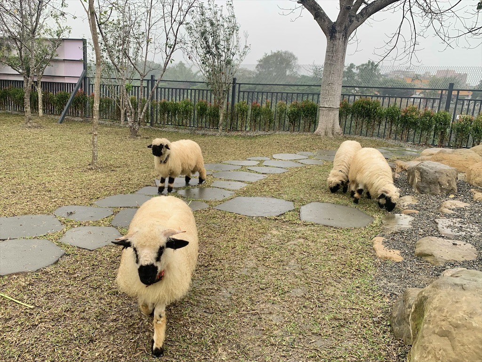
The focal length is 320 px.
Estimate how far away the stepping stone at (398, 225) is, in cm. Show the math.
Opposite edges: (381, 226), (414, 218)
True span ≈ 41.3 cm
Span in the image = √((414 − 381)² + (226 − 218)²) = 34 px
Distance from the camera = focal length × true span / span in the image = 320 × 41.3 / 34 = 388.7 cm
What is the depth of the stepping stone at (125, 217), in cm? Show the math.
Opposite edges: (111, 224), (136, 208)
True span ≈ 35.4 cm
Span in the image = √((136 − 111)² + (224 − 208)²) = 30 px
Distance from the camera = focal length × true span / span in the image = 320 × 35.4 / 30 = 377.6 cm
